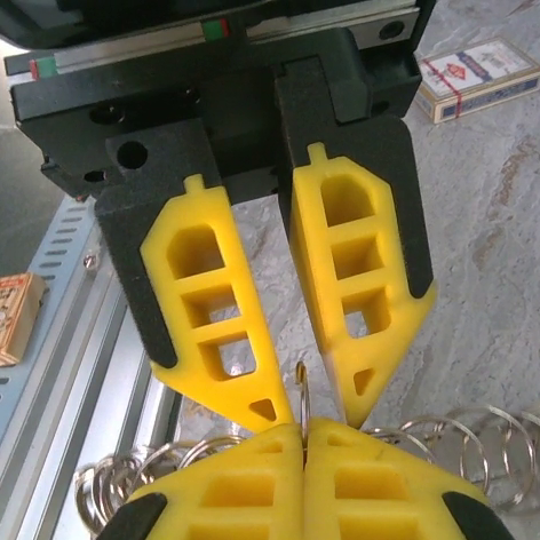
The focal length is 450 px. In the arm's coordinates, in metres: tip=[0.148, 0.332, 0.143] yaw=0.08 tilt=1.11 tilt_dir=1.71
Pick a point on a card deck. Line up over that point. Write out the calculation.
Card deck: pixel (482, 76)
Going straight down, the gripper lands at: (341, 534)
Error right in the image ≈ 0.129 m
Error up in the image ≈ 0.292 m
Image right, in the arm's axes = (cos(yaw), sin(yaw)) = (cos(0.08), sin(0.08)) = (0.997, 0.080)
Image up, in the arm's axes = (-sin(yaw), cos(yaw)) = (-0.080, 0.997)
Move = error right × image right + error up × image up = 0.129 × (0.997, 0.080) + 0.292 × (-0.080, 0.997) = (0.105, 0.301) m
Target = tip + move = (0.148, 0.332) + (0.105, 0.301) = (0.253, 0.633) m
Distance to move = √(0.105² + 0.301²) = 0.319 m
Lined up before the move (within 0.02 m)? 0.319 ≥ 0.02, so no
